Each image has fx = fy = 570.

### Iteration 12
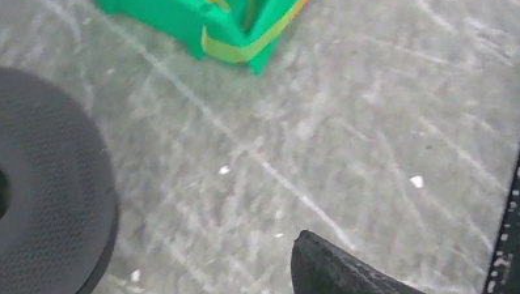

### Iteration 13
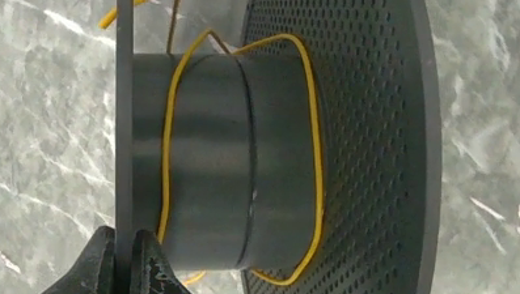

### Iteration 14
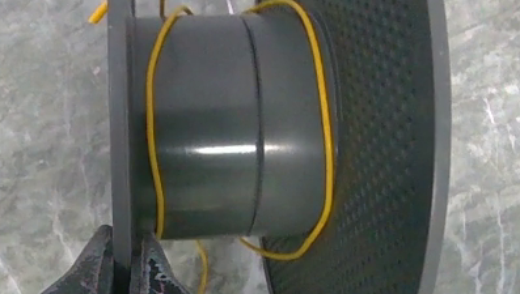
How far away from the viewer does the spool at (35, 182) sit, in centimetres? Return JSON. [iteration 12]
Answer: {"estimate_cm": 37.2}
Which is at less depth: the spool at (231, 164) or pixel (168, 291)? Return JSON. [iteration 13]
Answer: {"estimate": "pixel (168, 291)"}
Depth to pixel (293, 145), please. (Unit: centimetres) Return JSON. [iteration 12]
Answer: {"estimate_cm": 48.9}
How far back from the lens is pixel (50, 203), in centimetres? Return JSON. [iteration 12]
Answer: {"estimate_cm": 36.9}
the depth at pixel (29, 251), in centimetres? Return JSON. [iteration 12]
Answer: {"estimate_cm": 35.5}
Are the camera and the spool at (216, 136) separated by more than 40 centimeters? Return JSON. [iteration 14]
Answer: {"estimate": false}
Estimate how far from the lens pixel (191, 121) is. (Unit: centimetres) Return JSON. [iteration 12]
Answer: {"estimate_cm": 48.0}
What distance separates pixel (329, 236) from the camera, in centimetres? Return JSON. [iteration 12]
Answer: {"estimate_cm": 46.8}
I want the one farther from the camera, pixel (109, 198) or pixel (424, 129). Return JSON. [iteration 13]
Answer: {"estimate": "pixel (109, 198)"}
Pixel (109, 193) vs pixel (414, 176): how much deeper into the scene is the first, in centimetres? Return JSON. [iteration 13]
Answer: {"estimate_cm": 21.5}
